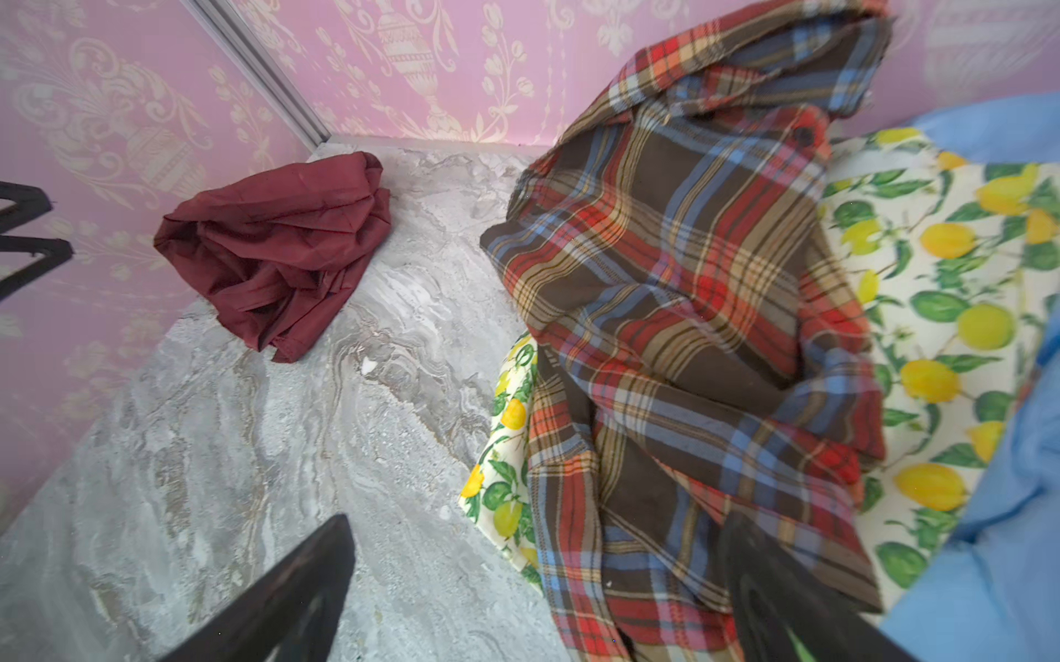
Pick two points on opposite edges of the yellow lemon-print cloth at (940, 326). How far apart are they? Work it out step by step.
True size ≈ 21.1 cm
Opposite edges: (940, 153), (940, 546)
Size in the image = 546 − 153 = 393 px
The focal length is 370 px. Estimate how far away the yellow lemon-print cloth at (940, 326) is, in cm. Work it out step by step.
Depth = focal length × true size ÷ size in the image = 370 × 21.1 ÷ 393 = 19.9 cm
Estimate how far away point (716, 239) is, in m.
0.216
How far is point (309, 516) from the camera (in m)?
0.343
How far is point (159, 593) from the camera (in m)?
0.351
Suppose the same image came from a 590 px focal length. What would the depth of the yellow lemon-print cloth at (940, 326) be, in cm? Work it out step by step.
Depth = focal length × true size ÷ size in the image = 590 × 21.1 ÷ 393 = 31.7 cm
